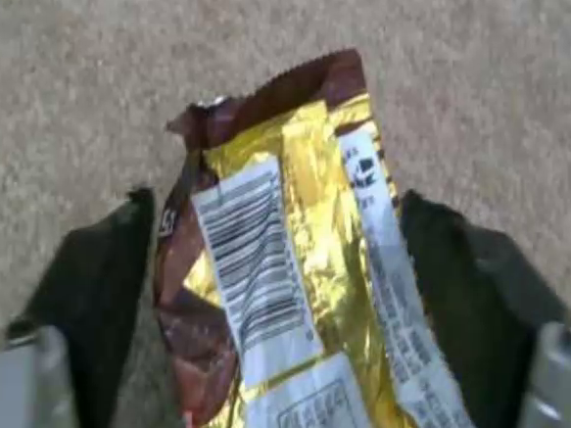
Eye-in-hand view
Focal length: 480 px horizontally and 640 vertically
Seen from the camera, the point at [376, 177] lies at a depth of 0.14 metres.
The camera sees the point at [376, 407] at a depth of 0.12 metres.
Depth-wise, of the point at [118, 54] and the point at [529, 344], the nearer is the point at [529, 344].
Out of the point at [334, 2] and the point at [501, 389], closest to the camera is the point at [501, 389].
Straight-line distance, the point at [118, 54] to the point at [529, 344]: 0.15 metres.
